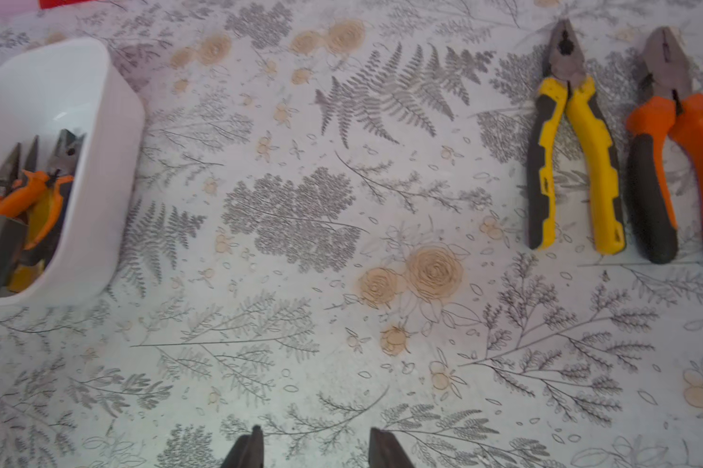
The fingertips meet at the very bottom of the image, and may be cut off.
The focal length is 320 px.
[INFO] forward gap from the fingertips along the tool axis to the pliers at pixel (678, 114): 175 mm
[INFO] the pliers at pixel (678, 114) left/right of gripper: right
